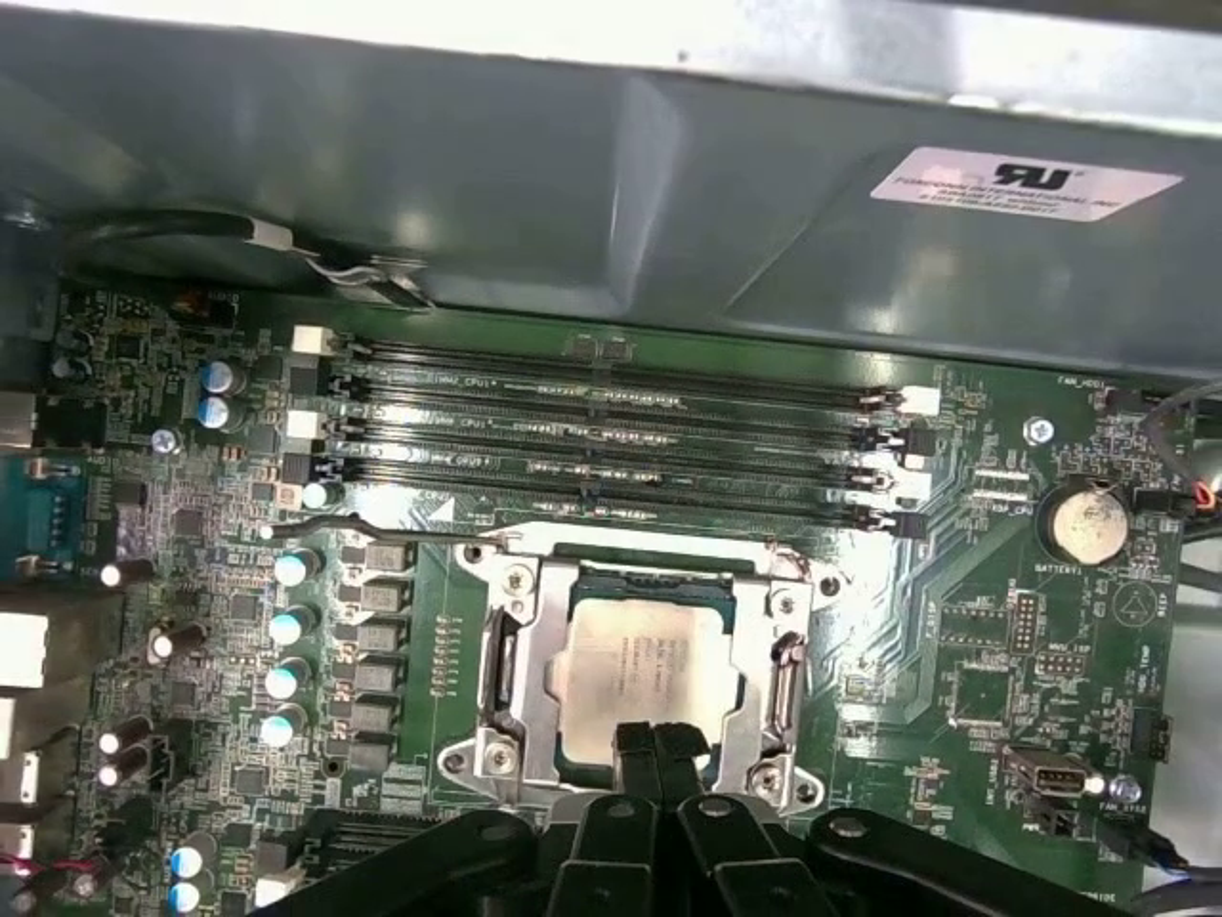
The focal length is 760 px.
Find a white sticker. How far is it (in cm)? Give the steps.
Position in the image: (936, 176)
Endpoints: (893, 172), (1141, 199)
Size in the image = √((1141 - 893)² + (199 - 172)²) = 249 px
Physical size ≈ 3.0 cm
Depth = focal length · physical size / size in the image = 760 · 3.0 / 249 = 9.2 cm
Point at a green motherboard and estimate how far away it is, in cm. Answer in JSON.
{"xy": [978, 516], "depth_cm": 20.2}
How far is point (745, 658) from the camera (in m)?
0.194
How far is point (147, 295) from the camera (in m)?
0.195
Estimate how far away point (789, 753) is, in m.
0.197
